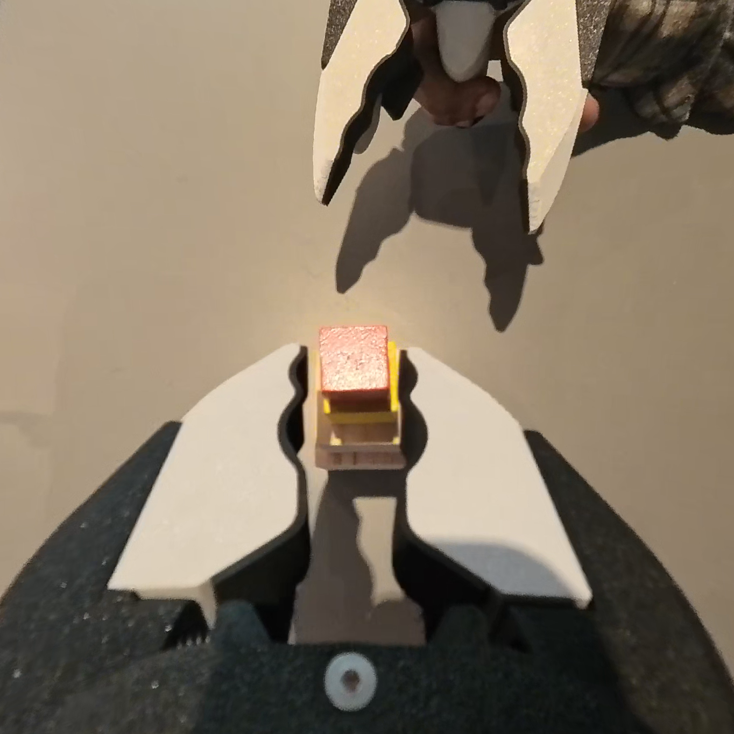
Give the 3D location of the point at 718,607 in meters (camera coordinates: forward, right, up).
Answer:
(0.225, 0.182, -0.125)

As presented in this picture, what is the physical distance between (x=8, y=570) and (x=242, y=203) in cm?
26.5

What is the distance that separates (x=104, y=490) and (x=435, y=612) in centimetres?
6.2

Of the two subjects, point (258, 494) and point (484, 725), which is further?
point (258, 494)

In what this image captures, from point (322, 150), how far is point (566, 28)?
0.355ft

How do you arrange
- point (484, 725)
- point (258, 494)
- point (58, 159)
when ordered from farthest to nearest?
point (58, 159) > point (258, 494) > point (484, 725)

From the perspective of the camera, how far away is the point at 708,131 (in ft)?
0.999

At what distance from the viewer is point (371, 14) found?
0.194 meters

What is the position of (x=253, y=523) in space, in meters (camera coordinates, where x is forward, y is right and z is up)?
(0.070, -0.019, -0.026)

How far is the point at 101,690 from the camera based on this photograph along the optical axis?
4.6 cm

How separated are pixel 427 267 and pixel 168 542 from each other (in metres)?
0.245

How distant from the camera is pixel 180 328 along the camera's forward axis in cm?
27.6

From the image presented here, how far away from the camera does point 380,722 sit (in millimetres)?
45

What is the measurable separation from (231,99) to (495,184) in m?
0.201

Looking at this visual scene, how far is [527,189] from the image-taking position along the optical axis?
18.8 centimetres

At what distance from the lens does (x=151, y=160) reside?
31.1 cm

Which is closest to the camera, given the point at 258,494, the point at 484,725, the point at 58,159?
the point at 484,725

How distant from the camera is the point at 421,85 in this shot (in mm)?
243

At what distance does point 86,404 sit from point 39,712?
25.7cm

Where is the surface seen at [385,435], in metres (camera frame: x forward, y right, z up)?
(0.165, 0.006, -0.027)

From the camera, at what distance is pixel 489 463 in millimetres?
85

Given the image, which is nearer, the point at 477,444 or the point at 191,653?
the point at 191,653
